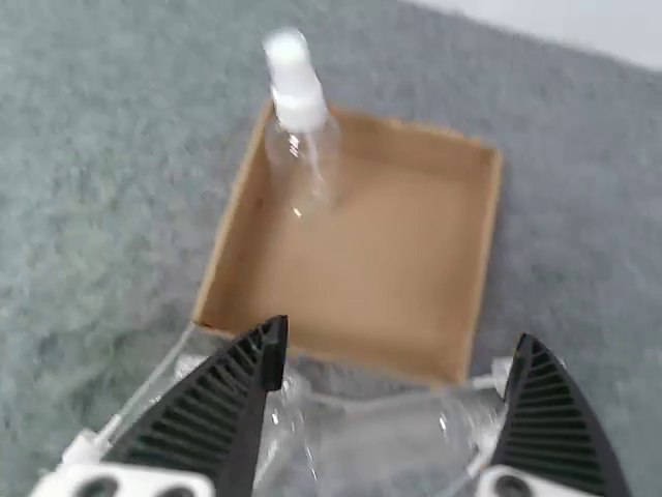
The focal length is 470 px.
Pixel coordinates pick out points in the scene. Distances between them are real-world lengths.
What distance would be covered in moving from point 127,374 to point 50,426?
0.057 meters

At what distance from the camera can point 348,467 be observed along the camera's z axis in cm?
30.0

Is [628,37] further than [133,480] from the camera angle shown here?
Yes

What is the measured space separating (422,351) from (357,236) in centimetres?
10.4

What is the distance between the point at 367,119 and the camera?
355mm

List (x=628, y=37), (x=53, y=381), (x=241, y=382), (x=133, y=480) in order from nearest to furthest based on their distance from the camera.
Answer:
(x=133, y=480)
(x=241, y=382)
(x=53, y=381)
(x=628, y=37)

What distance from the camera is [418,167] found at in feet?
1.282

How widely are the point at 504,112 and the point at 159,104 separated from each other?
0.298m

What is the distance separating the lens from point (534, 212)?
0.384 metres

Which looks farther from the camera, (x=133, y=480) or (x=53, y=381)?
(x=53, y=381)

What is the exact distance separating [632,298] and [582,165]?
0.117 m

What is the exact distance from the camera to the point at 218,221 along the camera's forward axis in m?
0.360

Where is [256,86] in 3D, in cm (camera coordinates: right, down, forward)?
(-7.3, -14.0, 40.3)

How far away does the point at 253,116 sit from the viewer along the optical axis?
390 millimetres

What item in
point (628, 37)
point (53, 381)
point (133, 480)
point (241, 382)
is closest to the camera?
point (133, 480)

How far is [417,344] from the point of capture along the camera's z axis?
1.144 feet

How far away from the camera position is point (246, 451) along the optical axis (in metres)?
0.097

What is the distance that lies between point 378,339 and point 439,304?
0.055m

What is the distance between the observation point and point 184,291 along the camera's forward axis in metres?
0.340

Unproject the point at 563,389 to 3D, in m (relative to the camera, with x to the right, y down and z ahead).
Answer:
(0.047, 0.030, 0.100)

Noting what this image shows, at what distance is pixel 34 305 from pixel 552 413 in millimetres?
358

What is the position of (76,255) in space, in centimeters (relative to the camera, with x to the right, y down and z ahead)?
(-19.8, 0.4, 35.1)
